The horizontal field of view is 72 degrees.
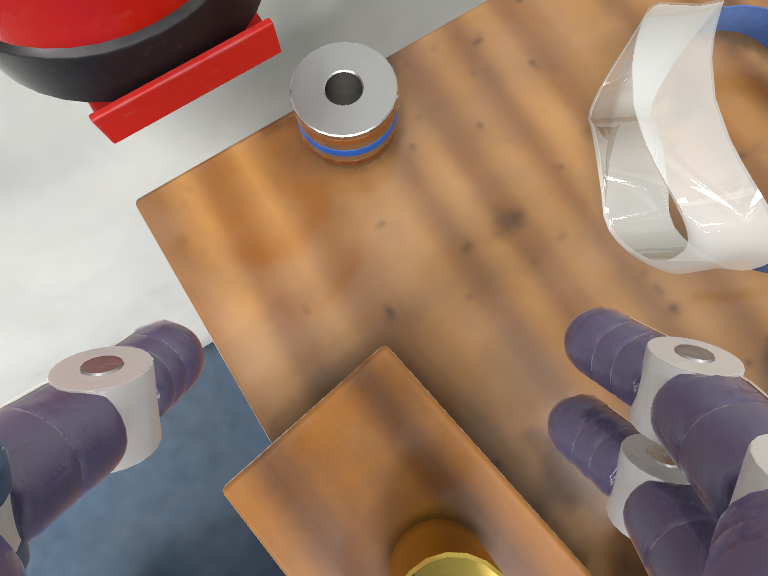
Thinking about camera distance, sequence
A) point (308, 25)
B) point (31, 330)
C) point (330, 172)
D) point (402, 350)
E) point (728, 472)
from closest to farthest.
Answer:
point (728, 472) < point (402, 350) < point (330, 172) < point (308, 25) < point (31, 330)

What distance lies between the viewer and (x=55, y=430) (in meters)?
0.085

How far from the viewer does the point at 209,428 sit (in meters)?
1.135

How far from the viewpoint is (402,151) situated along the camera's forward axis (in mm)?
340

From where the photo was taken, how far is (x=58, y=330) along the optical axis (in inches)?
29.17

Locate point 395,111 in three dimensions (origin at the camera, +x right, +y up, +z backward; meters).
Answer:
(0.007, 0.105, -0.313)

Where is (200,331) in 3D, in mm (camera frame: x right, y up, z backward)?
(-375, -89, -1077)

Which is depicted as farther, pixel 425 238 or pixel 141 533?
pixel 141 533

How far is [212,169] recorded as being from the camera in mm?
338

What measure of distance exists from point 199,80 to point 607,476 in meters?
0.227

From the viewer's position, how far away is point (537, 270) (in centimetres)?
32.0

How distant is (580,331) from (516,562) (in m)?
0.157

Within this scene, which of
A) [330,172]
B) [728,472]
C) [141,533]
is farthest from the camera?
[141,533]

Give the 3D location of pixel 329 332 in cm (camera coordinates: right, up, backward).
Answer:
(-3.2, -2.6, -31.3)

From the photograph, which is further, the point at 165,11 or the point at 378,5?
the point at 378,5

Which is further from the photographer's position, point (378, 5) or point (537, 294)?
point (378, 5)

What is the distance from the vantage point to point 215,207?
0.332m

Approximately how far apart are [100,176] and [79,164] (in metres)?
0.030

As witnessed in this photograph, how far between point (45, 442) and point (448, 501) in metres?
0.185

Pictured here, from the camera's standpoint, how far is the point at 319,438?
24.1 cm

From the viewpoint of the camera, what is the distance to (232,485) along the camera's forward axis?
9.30 inches

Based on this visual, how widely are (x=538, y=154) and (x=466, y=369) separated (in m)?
0.146

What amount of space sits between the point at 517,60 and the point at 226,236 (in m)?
0.225
